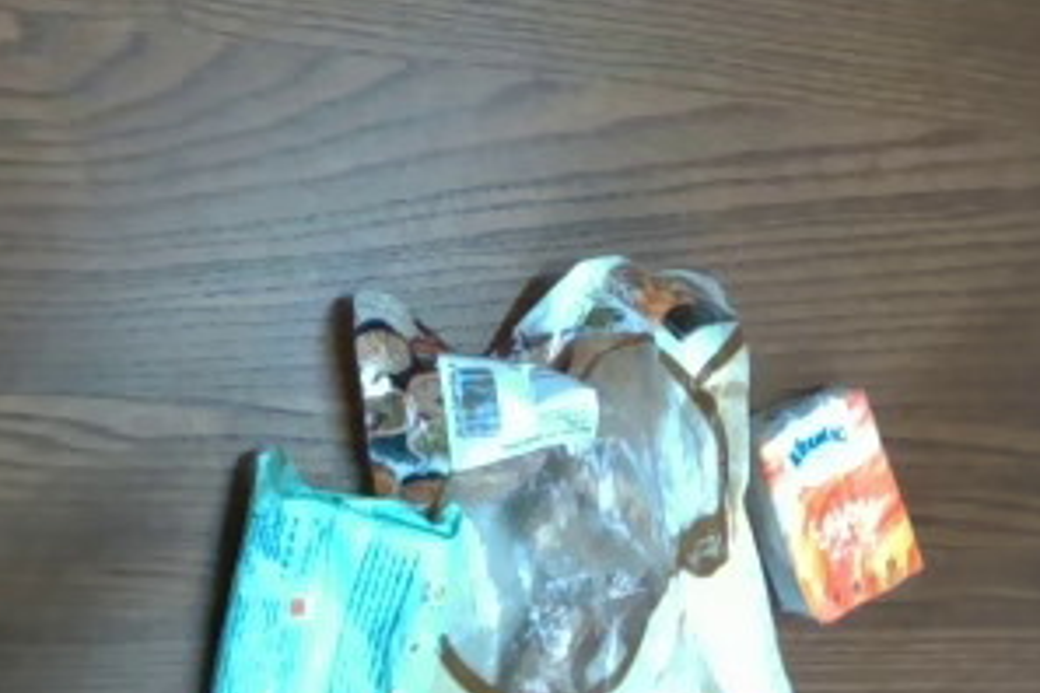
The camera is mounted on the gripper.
Question: distance camera the small orange box
Answer in centimetres.
Answer: 41.4

Question: Quick question, how long is the small orange box, in centimetres?
Answer: 8.0

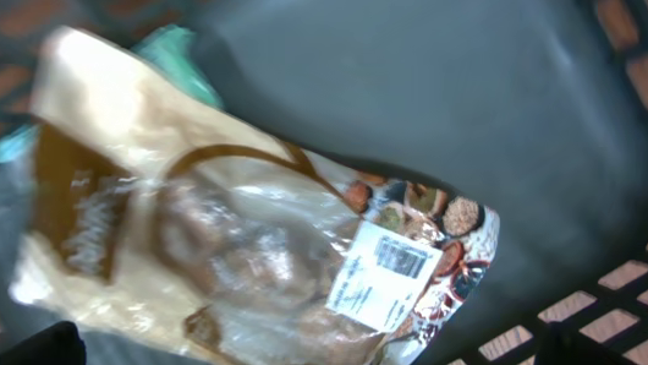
Question: distance camera the white sticker
Answer in centimetres.
Answer: 18.8

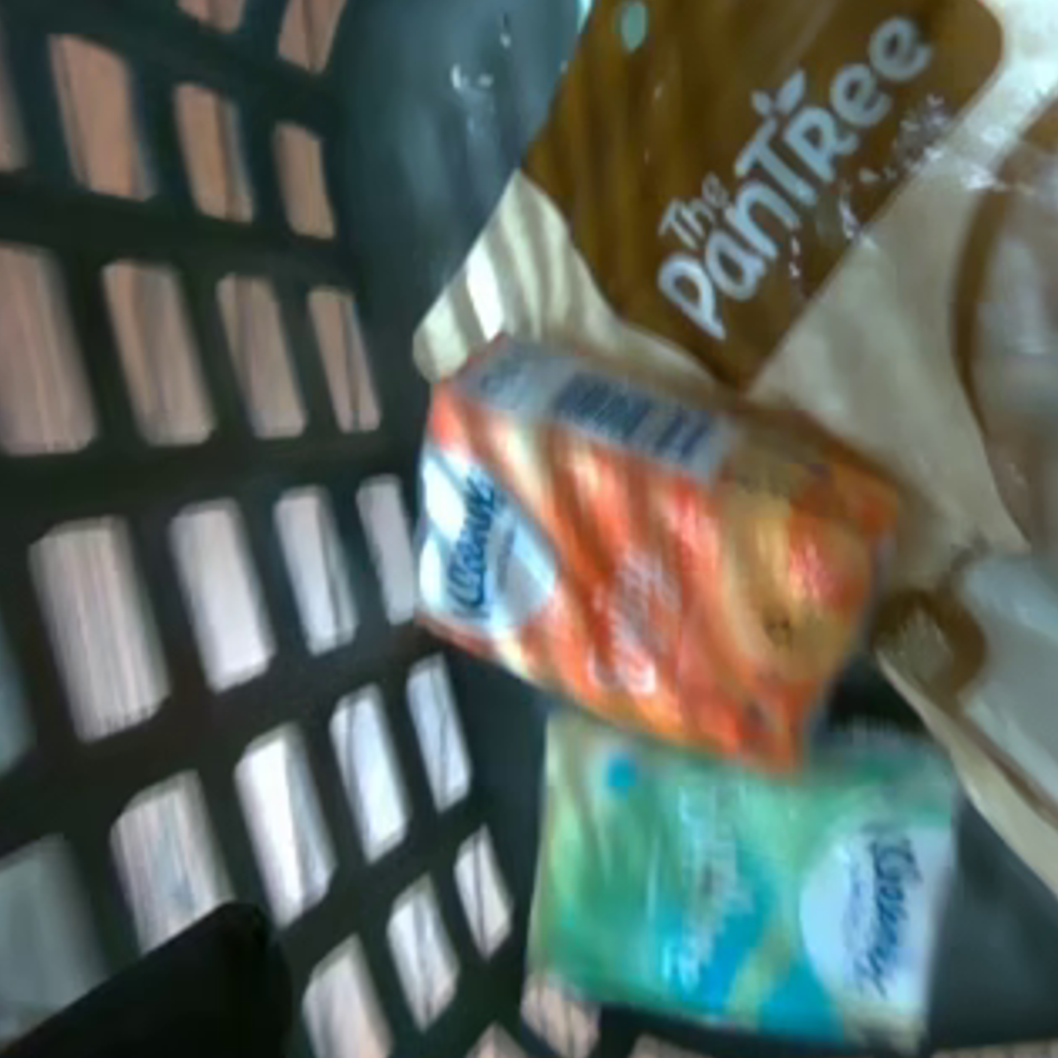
Question: distance camera the pale green packet
Answer in centimetres.
Answer: 19.5

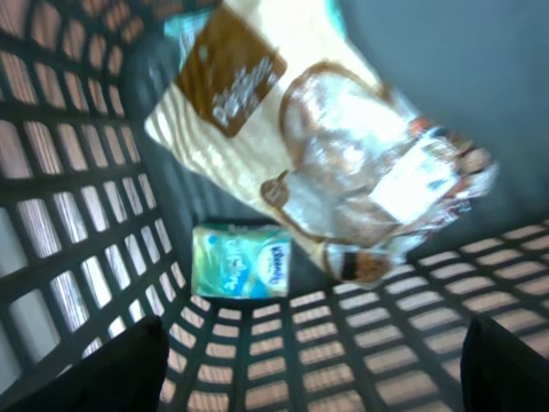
Question: distance camera the white sticker at (421, 179)
Answer in centimetres.
Answer: 26.8

